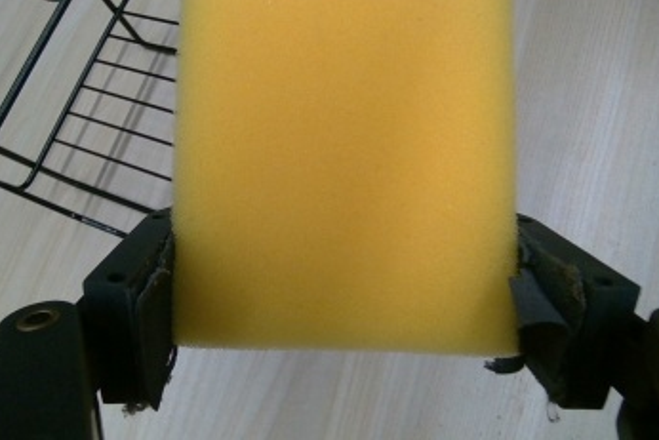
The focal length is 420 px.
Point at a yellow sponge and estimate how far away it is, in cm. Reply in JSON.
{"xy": [345, 174], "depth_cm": 8.1}
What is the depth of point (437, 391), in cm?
19.8
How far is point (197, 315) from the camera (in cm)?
8.1
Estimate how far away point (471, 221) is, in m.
0.080
